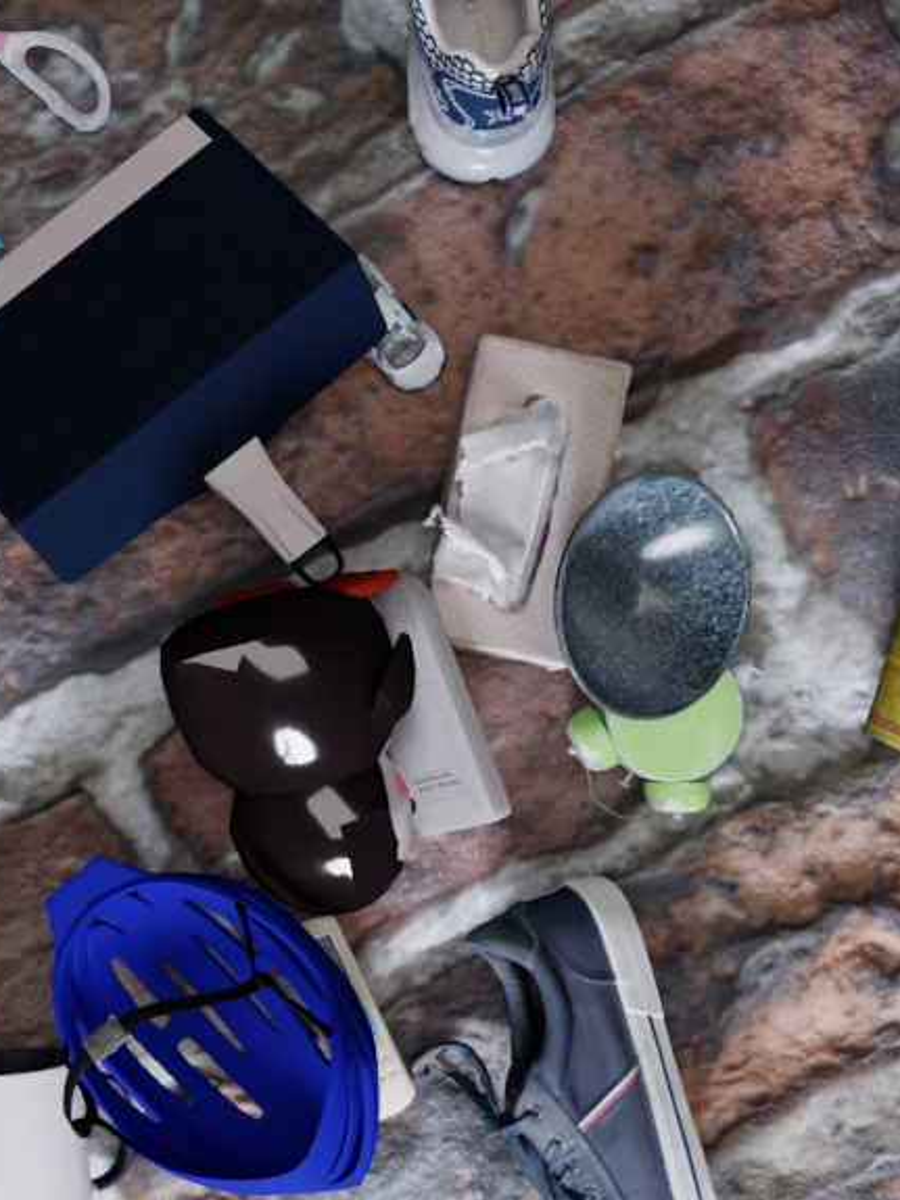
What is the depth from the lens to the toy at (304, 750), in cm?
106.4
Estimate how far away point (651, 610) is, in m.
1.04
